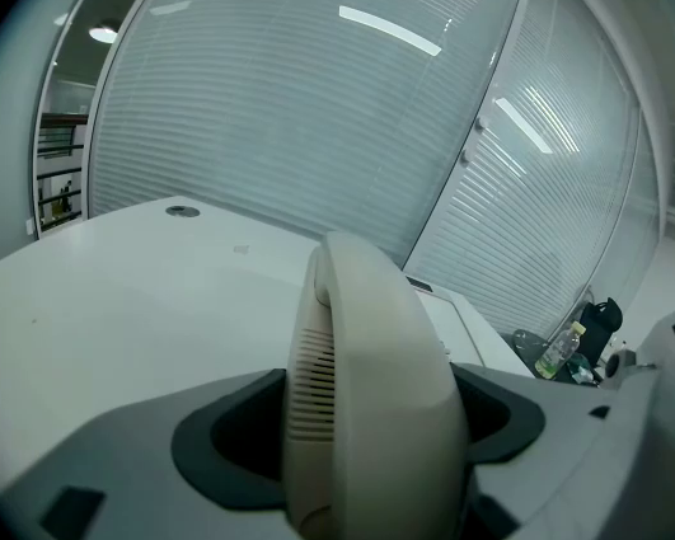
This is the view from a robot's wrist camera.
[INFO] the point at (226, 283) vs the point at (310, 175) farther: The point at (310, 175)
[INFO] line length the point at (293, 257) to the point at (504, 178): 57cm
[INFO] the point at (464, 164) z-depth: 35cm
[INFO] lens-to-point at (504, 178) distance: 38cm
[INFO] 3D dist the point at (464, 164) to the point at (226, 283): 52cm
[INFO] the point at (341, 198) to the point at (276, 137) dist: 20cm
